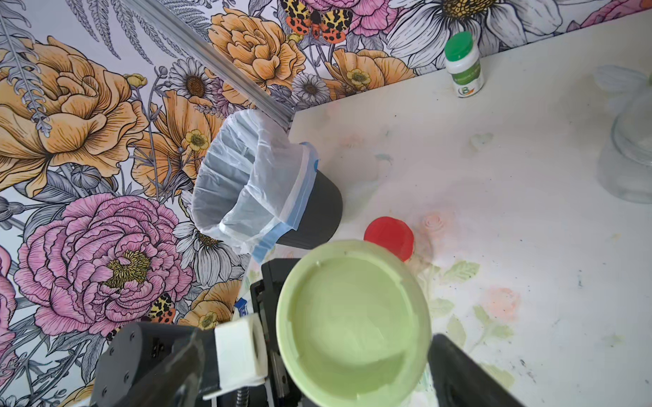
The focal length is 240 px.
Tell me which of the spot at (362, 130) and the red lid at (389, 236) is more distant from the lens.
The spot at (362, 130)
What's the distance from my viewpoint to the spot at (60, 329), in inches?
20 in
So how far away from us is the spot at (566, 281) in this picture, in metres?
0.32 m
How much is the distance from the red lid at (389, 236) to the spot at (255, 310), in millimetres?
220 mm
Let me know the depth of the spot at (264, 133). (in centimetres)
39 cm
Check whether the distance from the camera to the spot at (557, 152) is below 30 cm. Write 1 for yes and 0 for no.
0
